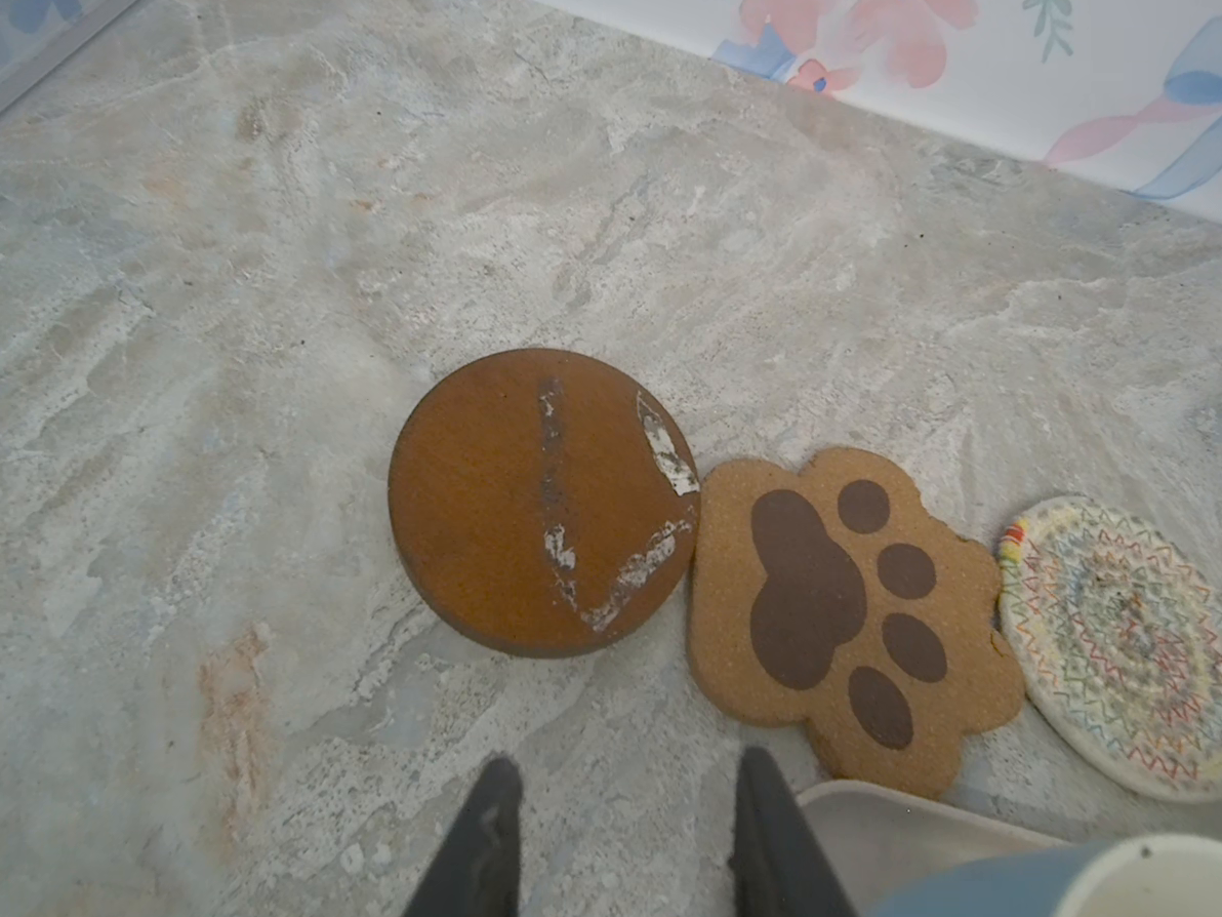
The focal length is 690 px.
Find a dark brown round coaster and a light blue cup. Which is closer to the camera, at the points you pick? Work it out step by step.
Dark brown round coaster: pixel (545, 480), depth ≈ 24.3 cm
Light blue cup: pixel (1161, 912), depth ≈ 13.2 cm
Depths: 13.2 < 24.3
Answer: light blue cup
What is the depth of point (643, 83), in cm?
40.3
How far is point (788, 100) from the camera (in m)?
0.424
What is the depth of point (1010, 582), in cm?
26.1
